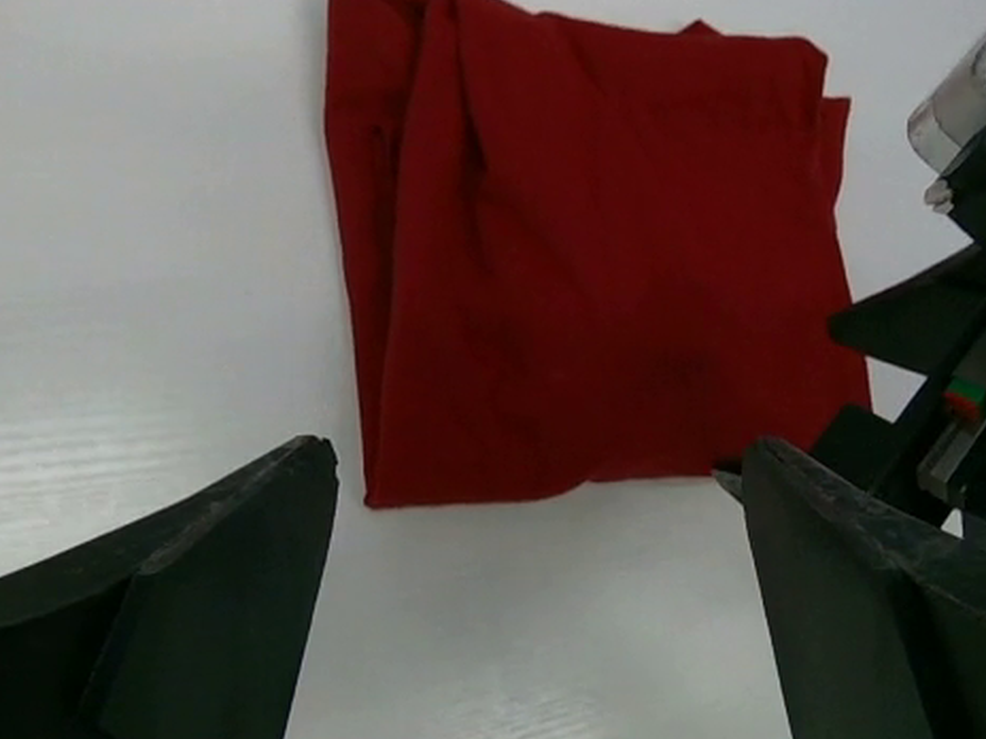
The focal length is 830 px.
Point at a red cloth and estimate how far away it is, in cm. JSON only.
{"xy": [598, 281], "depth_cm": 32.4}
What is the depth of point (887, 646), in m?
0.082
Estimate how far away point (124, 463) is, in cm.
28.7
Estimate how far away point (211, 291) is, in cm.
30.9
